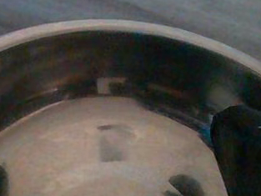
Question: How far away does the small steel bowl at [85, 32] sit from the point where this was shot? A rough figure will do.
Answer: Around 118 mm

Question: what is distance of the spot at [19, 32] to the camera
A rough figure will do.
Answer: Around 114 mm

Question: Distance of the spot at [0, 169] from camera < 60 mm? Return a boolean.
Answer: False

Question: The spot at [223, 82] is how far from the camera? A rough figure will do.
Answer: Around 123 mm

